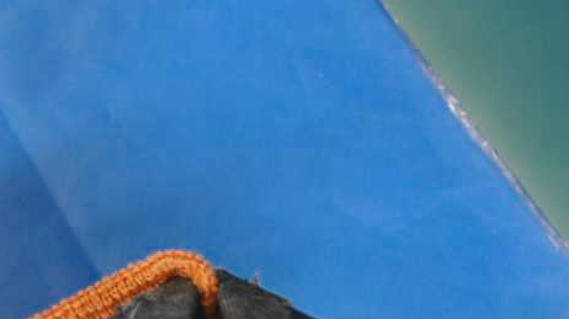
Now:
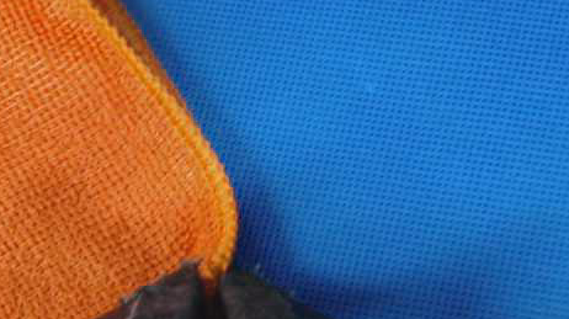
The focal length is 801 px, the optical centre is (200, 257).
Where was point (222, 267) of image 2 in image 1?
moved
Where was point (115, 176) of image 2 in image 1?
out of view
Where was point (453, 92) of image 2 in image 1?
out of view
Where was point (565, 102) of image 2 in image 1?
out of view
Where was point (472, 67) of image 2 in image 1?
out of view
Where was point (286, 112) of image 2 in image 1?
out of view
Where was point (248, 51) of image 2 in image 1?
out of view
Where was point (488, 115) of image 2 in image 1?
out of view
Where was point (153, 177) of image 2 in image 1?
out of view
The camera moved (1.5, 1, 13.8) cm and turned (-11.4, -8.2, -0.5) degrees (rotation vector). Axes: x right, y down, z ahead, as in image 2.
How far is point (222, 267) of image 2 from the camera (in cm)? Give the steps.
Match in image 1: it moved, so can't triangulate
Depth by eye ≈ 14.1 cm
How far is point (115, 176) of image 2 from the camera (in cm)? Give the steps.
Match in image 1: out of view, so can't triangulate
Depth by eye ≈ 16.5 cm
